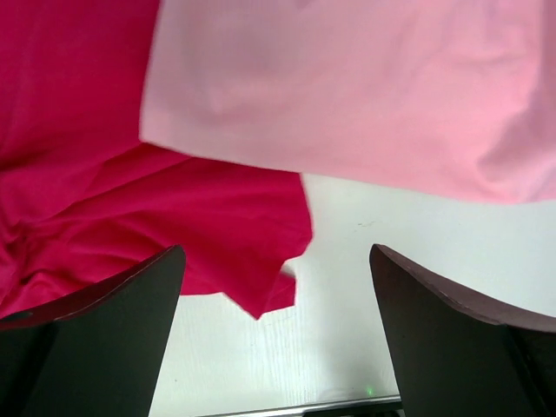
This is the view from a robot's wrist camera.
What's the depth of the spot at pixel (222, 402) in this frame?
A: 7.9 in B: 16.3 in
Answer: B
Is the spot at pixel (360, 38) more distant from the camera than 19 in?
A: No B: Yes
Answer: A
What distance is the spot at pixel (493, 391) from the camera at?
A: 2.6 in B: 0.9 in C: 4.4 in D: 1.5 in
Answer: A
